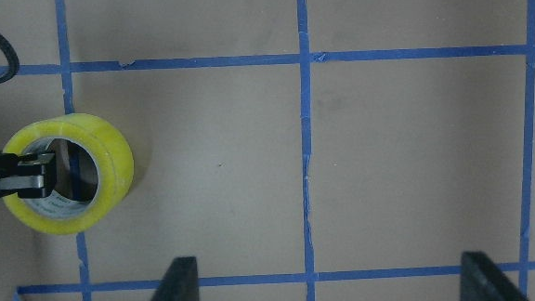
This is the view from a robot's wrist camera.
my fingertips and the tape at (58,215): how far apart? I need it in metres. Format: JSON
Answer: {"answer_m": 0.360}
